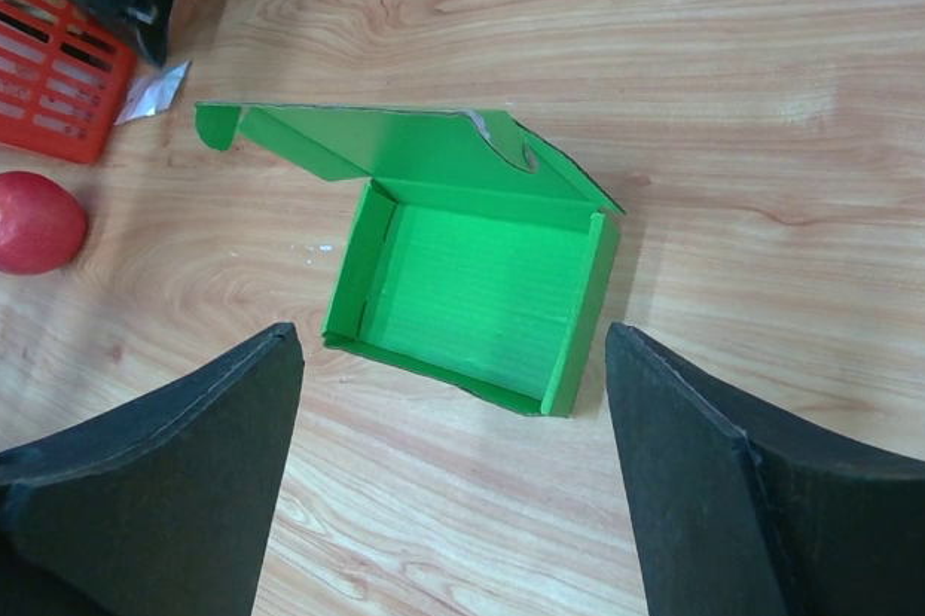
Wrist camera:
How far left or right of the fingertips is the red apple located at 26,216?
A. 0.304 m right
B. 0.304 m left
B
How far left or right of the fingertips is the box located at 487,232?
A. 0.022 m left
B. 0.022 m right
B
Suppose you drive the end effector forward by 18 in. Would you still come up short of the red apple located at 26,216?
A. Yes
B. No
B
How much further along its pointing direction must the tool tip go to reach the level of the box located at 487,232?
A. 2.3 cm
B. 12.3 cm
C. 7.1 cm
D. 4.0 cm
B
